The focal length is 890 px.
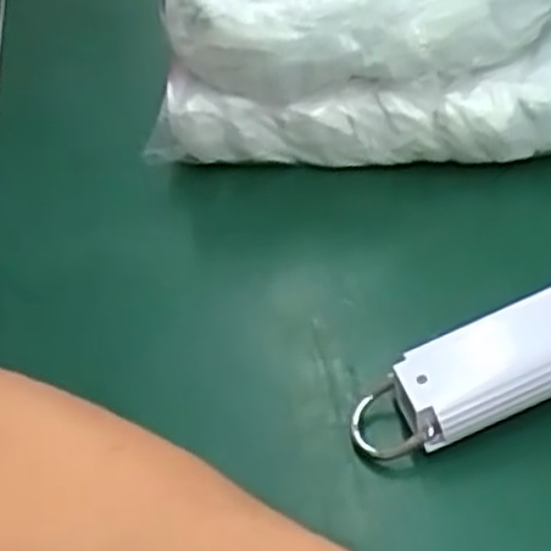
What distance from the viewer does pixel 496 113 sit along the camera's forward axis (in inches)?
16.98

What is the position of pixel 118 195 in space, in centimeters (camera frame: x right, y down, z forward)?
(-7.9, -4.1, 47.1)

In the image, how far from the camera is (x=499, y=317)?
0.353 metres

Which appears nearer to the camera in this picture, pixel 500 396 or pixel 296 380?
pixel 500 396

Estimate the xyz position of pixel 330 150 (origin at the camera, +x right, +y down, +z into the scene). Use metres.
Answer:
(0.029, -0.064, 0.462)

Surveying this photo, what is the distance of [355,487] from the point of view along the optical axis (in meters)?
0.346

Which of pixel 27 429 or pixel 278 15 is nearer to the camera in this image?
pixel 27 429

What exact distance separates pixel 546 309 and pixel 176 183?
0.692 feet

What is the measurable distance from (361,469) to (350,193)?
0.558 ft

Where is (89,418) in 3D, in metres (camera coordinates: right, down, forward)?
(-0.061, 0.048, 0.304)

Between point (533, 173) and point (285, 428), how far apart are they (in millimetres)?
194

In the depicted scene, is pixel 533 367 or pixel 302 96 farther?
pixel 302 96

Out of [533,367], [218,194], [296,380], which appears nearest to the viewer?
[533,367]

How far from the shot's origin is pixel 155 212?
1.537 feet

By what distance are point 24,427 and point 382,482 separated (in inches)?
5.34

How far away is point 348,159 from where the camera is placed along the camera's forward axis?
1.518 feet

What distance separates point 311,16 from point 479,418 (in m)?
0.201

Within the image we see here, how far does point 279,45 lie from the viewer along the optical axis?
1.393 feet

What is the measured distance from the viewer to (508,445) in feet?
1.134

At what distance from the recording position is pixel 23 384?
1.040ft

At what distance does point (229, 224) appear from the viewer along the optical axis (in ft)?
1.534

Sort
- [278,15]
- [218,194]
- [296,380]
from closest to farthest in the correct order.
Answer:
[296,380] → [278,15] → [218,194]

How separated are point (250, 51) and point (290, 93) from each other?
0.103 ft
